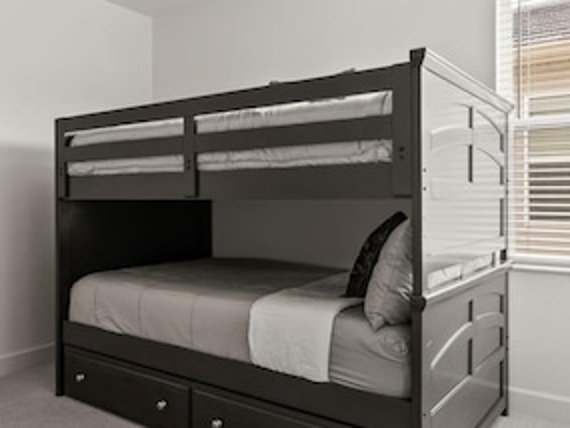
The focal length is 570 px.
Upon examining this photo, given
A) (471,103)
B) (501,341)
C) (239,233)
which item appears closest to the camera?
(471,103)

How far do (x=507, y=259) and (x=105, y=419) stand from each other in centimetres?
217

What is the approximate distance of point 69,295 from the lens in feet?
9.79

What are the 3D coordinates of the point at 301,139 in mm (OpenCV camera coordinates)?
(43, -285, 2214)

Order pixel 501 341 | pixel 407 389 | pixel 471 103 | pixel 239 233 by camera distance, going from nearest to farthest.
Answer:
pixel 407 389
pixel 471 103
pixel 501 341
pixel 239 233

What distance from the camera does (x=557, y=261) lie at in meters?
3.12

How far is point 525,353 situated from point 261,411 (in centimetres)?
154

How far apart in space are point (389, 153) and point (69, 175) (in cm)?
174

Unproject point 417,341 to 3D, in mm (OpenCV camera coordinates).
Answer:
(412, 418, 2026)

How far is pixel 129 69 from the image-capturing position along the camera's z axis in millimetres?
4162

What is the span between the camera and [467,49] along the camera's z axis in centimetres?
327

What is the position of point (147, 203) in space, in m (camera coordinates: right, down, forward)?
(-0.89, -0.07, 3.54)

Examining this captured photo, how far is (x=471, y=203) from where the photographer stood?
2570 mm

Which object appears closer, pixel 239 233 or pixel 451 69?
pixel 451 69

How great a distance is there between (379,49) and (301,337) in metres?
1.98

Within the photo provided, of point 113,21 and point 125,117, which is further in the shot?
point 113,21

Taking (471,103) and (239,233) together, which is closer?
(471,103)

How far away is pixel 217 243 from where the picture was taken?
161 inches

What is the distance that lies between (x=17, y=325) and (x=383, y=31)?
281cm

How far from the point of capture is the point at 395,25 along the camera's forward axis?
3.44 meters

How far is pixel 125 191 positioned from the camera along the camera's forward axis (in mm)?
2704

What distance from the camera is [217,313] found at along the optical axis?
7.94 feet

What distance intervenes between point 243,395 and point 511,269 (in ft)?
5.19
